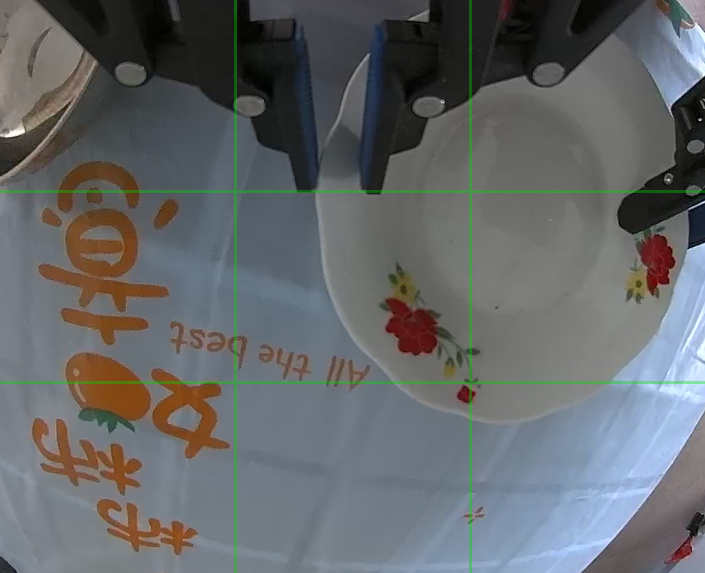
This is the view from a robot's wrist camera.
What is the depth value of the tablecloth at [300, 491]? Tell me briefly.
Looks like 22.6 cm.
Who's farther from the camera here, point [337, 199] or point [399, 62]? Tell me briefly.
Point [337, 199] is further.
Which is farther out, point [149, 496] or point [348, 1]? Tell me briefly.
Point [149, 496] is more distant.
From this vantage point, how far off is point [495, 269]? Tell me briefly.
About 16.3 cm.
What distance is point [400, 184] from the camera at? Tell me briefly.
It's 14.6 cm away.
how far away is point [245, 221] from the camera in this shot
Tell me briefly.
About 17.1 cm.
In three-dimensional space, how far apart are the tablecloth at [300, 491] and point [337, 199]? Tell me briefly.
Close to 19.1 cm.
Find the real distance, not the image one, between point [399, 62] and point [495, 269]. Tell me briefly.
~11.5 cm
